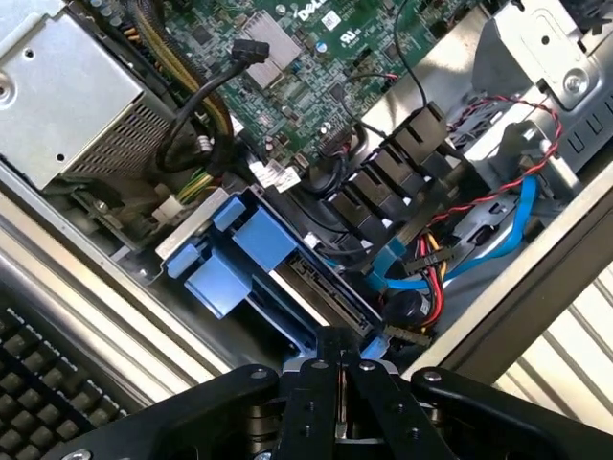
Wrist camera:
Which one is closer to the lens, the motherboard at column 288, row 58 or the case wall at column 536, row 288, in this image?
the case wall

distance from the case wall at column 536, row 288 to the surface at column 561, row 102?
151 mm

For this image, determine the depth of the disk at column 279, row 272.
196 mm

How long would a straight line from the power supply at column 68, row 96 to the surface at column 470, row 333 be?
222 mm

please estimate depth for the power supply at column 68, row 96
159 mm

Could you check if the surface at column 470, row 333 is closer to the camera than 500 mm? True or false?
true

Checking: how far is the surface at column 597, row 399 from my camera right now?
398 mm

